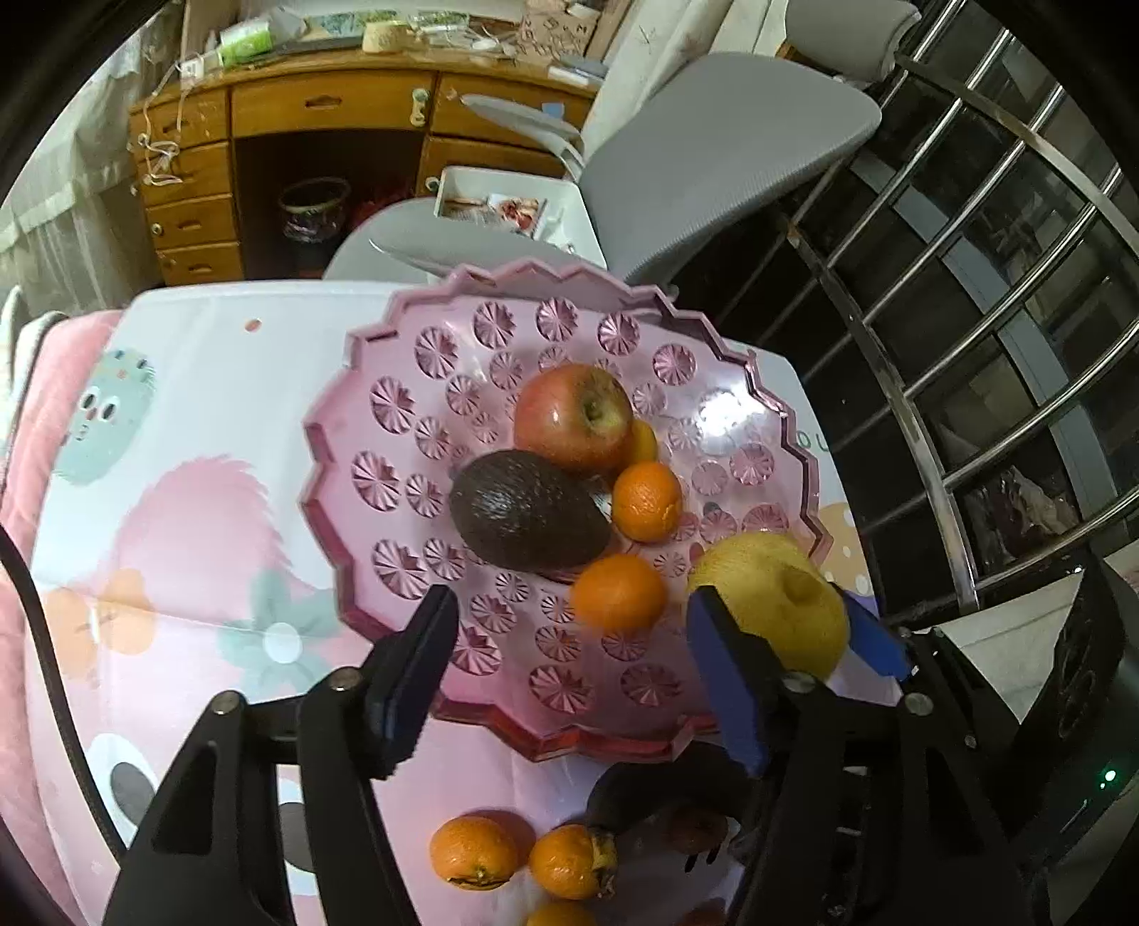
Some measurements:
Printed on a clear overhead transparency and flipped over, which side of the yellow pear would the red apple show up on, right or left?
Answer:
Right
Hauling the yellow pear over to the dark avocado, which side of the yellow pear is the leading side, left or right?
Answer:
Left
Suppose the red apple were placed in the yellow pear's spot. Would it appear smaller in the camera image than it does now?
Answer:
No
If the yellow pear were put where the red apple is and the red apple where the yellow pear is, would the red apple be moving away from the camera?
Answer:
No
